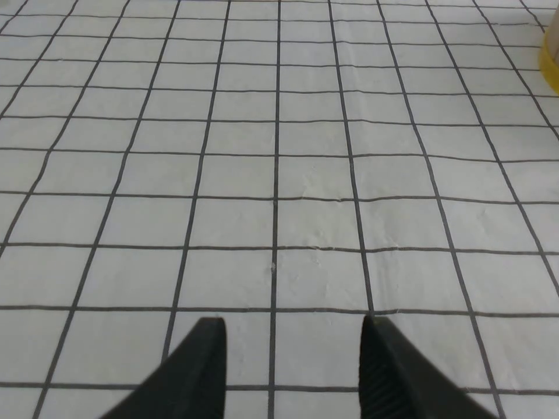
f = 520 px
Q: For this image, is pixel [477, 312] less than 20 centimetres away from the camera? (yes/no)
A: No
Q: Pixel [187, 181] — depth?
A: It's roughly 34.1 centimetres from the lens.
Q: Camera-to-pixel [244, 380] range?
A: Around 24.2 centimetres.
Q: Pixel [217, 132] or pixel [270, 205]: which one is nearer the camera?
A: Pretty sure it's pixel [270, 205].
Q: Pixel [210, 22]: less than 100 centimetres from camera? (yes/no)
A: Yes
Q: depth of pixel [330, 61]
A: It's roughly 46.4 centimetres from the lens.
